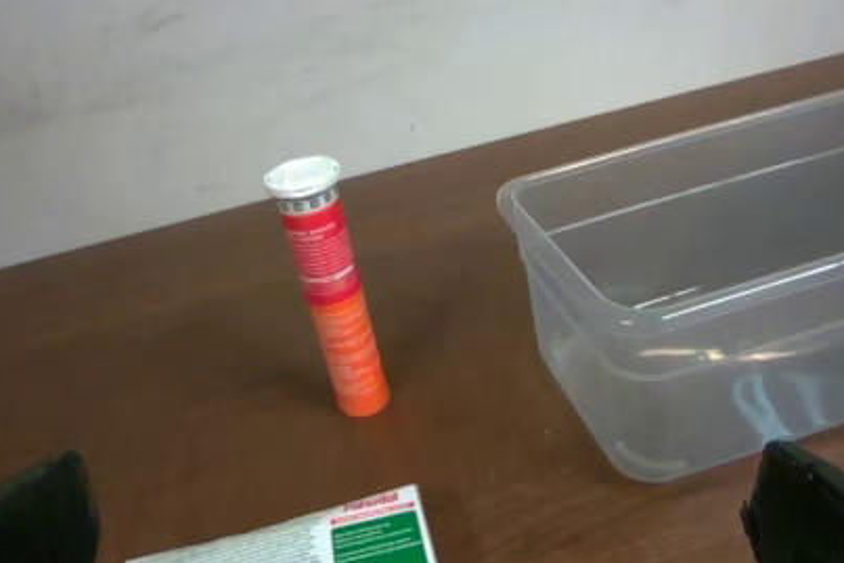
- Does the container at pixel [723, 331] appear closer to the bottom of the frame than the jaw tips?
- No.
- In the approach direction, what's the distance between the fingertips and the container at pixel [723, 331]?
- Roughly 13.2 cm.
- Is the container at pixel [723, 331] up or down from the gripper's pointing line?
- Go down.
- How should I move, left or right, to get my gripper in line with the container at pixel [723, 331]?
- Right, no doubt.
